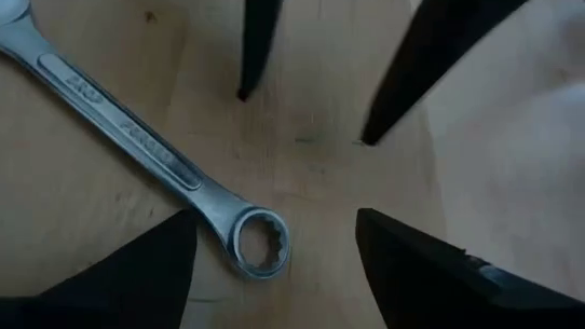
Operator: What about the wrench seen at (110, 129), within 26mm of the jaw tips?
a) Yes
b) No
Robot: b
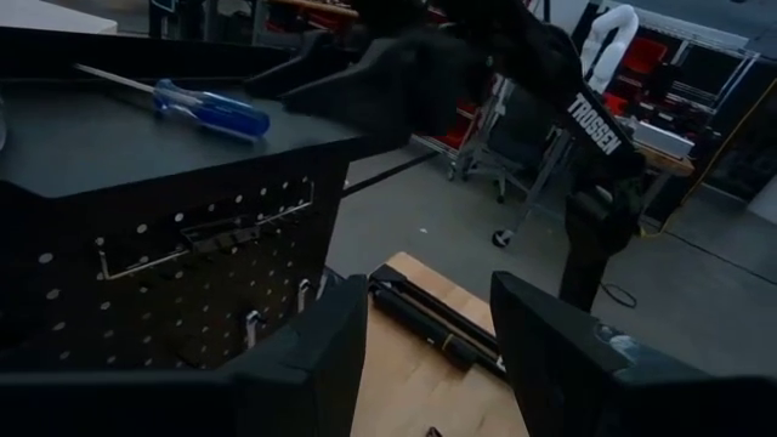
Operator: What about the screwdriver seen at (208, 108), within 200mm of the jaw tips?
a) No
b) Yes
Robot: a
